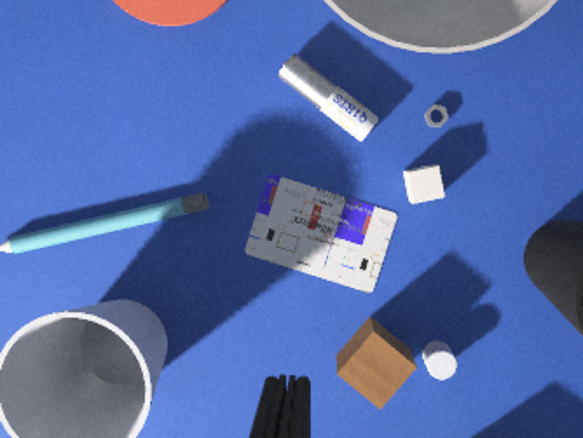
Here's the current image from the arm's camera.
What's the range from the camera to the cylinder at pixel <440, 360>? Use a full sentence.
Seen from the camera, the cylinder at pixel <440, 360> lies at a depth of 14.3 in.
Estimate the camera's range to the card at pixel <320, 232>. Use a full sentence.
The distance from the camera to the card at pixel <320, 232> is 15.0 in.
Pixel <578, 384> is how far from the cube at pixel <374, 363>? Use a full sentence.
The direct distance between the cube at pixel <374, 363> and pixel <578, 384> works out to 5.5 in.
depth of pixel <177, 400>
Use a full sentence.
Looking through the camera, pixel <177, 400> is about 15.7 in away.
